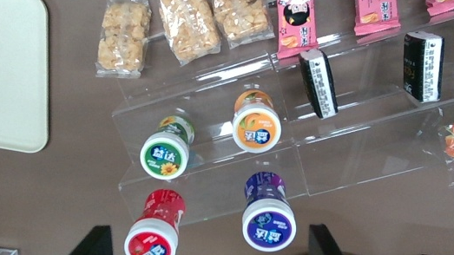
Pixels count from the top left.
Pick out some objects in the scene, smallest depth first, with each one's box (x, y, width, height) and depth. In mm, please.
1. white round object: [242, 199, 55, 53]; 341 mm
2. white round object: [233, 102, 48, 51]; 369 mm
3. black snack package: [404, 31, 40, 71]; 371 mm
4. black snack package: [299, 49, 39, 70]; 378 mm
5. white round object: [140, 132, 49, 48]; 382 mm

